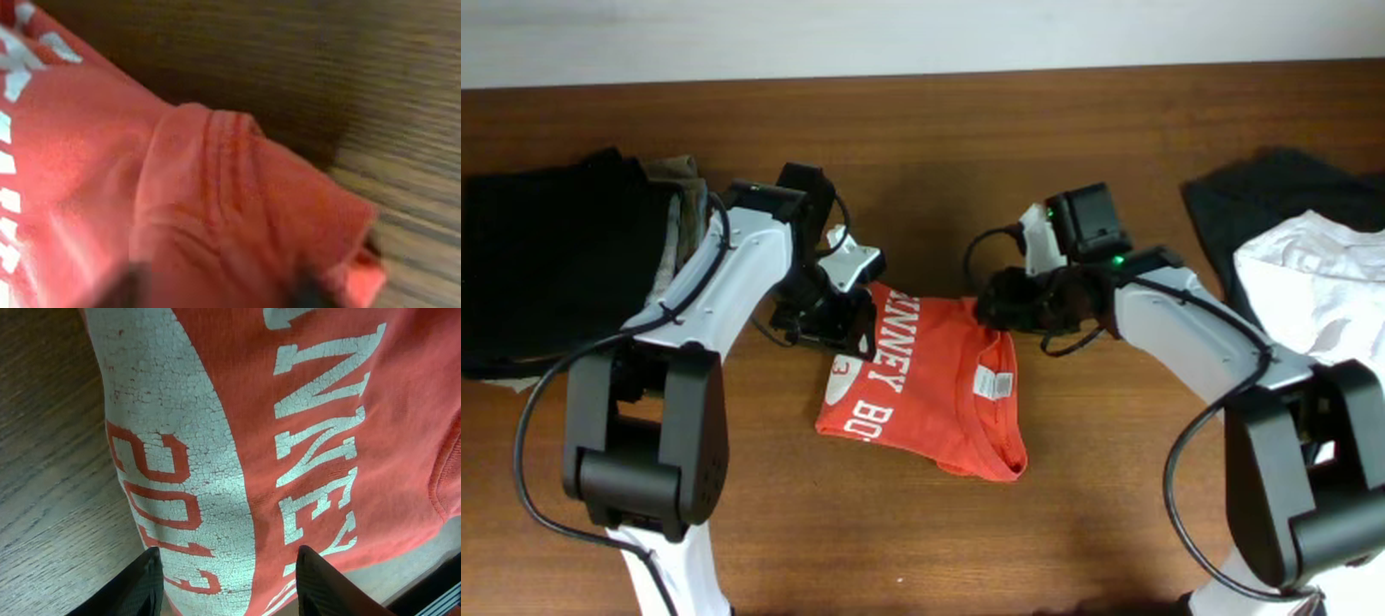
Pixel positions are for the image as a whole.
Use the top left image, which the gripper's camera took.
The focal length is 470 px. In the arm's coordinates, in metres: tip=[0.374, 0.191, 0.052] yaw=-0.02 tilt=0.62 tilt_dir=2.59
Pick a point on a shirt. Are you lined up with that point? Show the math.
Shirt: pixel (49, 190)
Going straight down, the gripper lands at: (215, 286)
Gap right in the picture: about -0.064 m
Gap up in the picture: about 0.008 m
Picture right, in the arm's axes = (cos(yaw), sin(yaw)) = (cos(-0.02), sin(-0.02)) = (1.000, -0.020)
Picture up, in the arm's axes = (-sin(yaw), cos(yaw)) = (0.020, 1.000)
Move = gap right * picture right + gap up * picture up = -0.064 * (1.000, -0.020) + 0.008 * (0.020, 1.000) = (-0.064, 0.009) m
Target = tip + move = (0.374, 0.191) + (-0.064, 0.009) = (0.310, 0.200) m
Distance to move = sqrt((-0.064)^2 + 0.009^2) = 0.065 m
Lined up (within 0.02 m)? 0.065 >= 0.02, so no
